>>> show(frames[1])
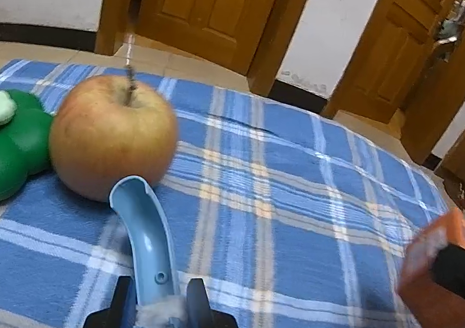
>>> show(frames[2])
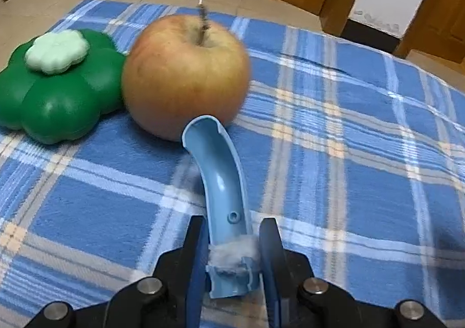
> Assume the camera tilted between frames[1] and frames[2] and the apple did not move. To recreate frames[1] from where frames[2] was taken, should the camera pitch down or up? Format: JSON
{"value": "up"}
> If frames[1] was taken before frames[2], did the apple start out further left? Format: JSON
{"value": "yes"}
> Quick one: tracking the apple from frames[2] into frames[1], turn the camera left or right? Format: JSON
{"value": "left"}
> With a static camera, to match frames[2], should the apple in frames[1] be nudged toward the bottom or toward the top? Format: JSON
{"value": "toward the top"}
